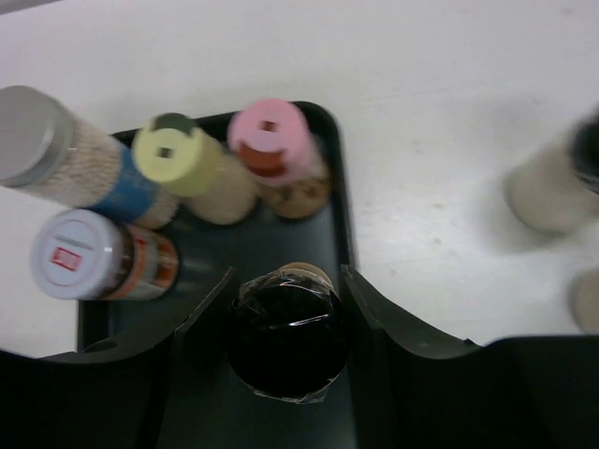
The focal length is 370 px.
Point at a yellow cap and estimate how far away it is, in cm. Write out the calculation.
Location: (178, 156)
Edges: (139, 131), (216, 176)
Span in the image = sqrt((216 - 139)^2 + (176 - 131)^2) = 89 px
Actual span ≈ 5.6 cm
Distance = focal length * actual span / span in the image = 370 * 5.6 / 89 = 23.3 cm
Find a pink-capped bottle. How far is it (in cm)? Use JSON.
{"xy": [271, 139], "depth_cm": 22.2}
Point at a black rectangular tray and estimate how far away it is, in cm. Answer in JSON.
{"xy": [265, 242], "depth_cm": 32.2}
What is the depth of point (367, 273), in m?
0.304
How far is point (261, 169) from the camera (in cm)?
22.3
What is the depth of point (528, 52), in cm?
31.8
